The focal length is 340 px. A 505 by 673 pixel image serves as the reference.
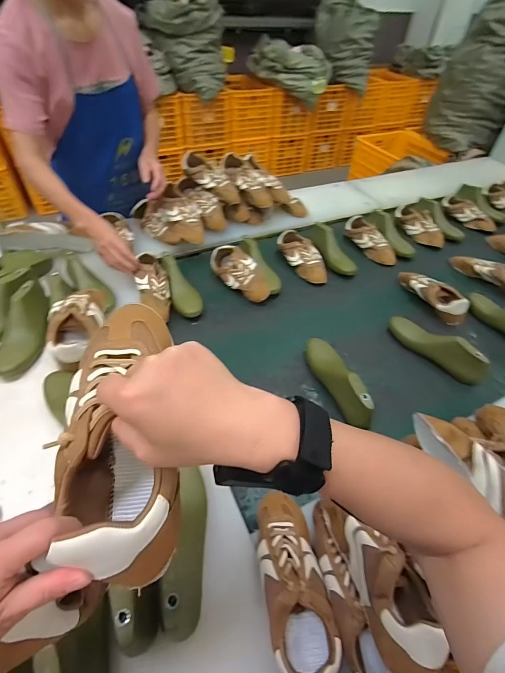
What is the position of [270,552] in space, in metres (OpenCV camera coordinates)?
(0.026, 0.306, 0.476)

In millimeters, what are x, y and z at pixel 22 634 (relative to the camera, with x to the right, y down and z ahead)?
(-165, 213, 239)

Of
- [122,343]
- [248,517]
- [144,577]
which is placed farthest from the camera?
[248,517]

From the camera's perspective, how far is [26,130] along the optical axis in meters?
0.849

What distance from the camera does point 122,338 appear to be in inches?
12.60

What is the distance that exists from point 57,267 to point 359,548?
3.252 ft

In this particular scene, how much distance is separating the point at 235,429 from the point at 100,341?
7.07 inches

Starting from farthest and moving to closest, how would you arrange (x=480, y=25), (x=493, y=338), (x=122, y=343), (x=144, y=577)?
(x=480, y=25)
(x=493, y=338)
(x=144, y=577)
(x=122, y=343)

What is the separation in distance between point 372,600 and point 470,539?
0.266m

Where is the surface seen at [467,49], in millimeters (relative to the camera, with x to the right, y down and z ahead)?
(1157, -1545, 1804)

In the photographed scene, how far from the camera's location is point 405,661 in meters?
0.365

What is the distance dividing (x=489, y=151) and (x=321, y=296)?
5.428 ft

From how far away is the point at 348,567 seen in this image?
47.1 cm

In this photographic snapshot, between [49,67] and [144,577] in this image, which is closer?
[144,577]

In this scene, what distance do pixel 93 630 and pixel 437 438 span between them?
0.543 m

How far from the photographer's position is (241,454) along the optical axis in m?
0.207

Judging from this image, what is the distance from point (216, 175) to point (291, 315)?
1.862ft

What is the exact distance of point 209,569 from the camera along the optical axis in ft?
1.703

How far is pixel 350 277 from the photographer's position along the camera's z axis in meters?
1.113

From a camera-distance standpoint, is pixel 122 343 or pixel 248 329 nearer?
pixel 122 343

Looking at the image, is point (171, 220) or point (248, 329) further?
point (171, 220)

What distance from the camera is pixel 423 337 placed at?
863 millimetres

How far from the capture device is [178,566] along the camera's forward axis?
45.0 centimetres
